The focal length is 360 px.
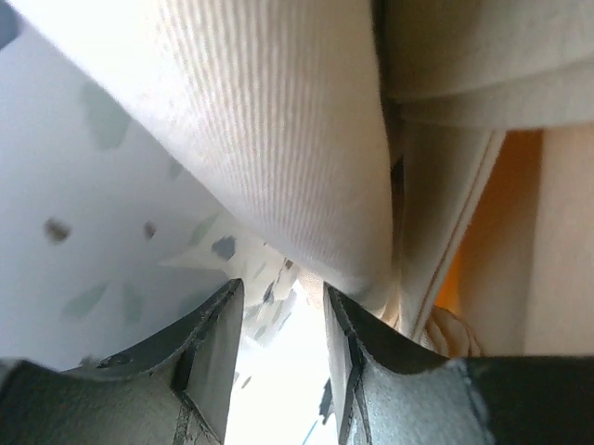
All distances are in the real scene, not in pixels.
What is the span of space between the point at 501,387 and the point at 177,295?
10.5 cm

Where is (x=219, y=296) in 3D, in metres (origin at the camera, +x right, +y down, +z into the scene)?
(-0.028, 0.024, 0.121)

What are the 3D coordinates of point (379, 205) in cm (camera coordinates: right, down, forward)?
(2.0, -0.5, 9.6)

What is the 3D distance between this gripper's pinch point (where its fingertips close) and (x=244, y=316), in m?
0.03

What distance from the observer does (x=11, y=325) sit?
0.07 m

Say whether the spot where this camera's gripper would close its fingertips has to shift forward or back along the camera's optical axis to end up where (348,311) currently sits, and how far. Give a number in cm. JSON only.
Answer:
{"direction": "back", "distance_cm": 4.3}

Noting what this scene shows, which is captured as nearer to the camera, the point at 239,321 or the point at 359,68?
the point at 359,68

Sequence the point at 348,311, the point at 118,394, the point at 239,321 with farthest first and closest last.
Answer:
the point at 239,321 > the point at 348,311 > the point at 118,394

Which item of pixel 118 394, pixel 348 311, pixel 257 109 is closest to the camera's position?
pixel 118 394

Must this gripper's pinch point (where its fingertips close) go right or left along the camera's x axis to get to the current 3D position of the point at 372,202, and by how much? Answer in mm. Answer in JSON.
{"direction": "right", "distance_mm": 26}

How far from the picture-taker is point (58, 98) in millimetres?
68

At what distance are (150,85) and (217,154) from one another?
0.02m

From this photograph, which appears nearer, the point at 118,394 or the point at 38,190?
the point at 118,394

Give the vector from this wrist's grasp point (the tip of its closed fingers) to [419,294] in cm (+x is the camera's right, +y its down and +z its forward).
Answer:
(4.8, -0.1, -2.5)

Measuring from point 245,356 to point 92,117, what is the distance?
0.14 meters

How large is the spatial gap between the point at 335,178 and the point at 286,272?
0.395ft

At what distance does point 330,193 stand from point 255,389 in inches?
6.77

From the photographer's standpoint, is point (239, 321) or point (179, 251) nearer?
point (179, 251)

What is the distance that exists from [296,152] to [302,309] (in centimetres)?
18.4

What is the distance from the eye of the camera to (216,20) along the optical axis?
54 millimetres

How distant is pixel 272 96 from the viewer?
6.5cm

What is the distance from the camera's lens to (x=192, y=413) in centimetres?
7.6

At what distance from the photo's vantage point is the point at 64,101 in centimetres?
6.9

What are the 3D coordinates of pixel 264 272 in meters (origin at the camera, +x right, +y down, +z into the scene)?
(-0.019, 0.022, 0.172)

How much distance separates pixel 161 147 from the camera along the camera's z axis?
9.4 centimetres

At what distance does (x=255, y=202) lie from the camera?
0.285 ft

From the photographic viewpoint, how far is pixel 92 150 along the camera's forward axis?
0.253 feet
